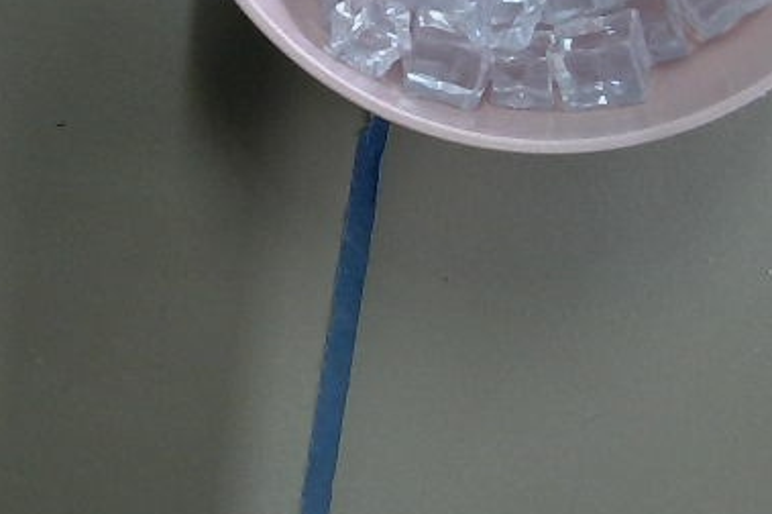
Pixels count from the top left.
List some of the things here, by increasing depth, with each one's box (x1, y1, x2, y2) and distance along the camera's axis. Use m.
1. clear plastic cube: [403, 10, 491, 110]; 0.282 m
2. clear plastic cube: [550, 8, 652, 110]; 0.283 m
3. clear plastic cube: [489, 31, 556, 110]; 0.284 m

